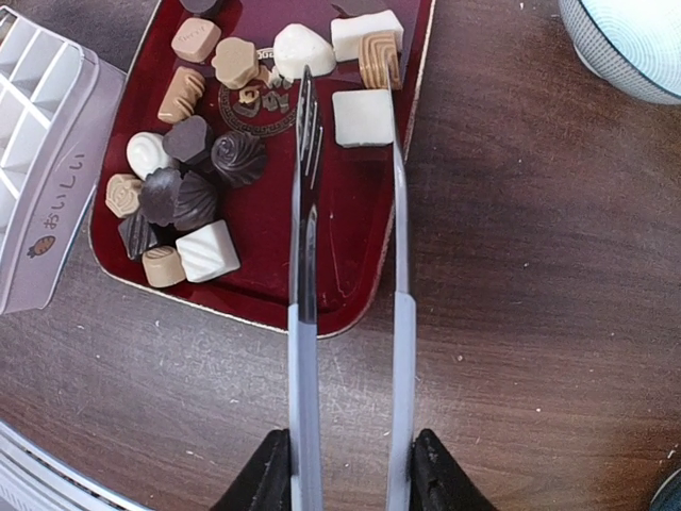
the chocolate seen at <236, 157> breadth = 0.028 metres
